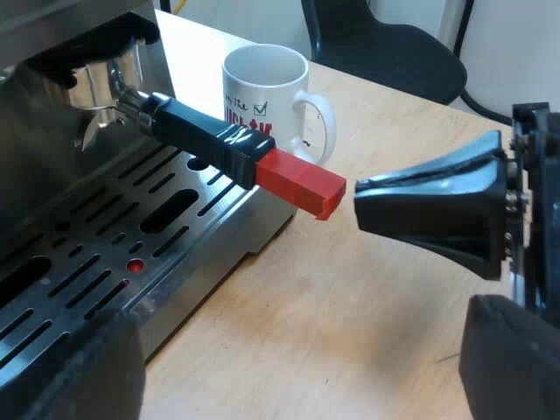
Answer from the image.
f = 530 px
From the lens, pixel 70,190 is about 40.6 cm away.
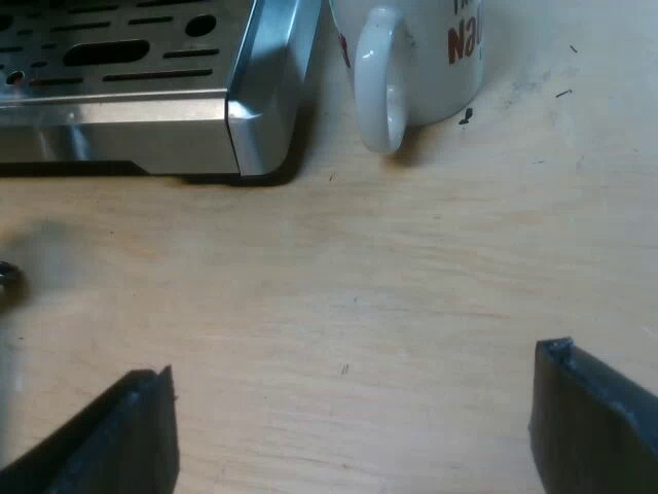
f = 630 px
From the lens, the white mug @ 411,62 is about 32.6 cm away.
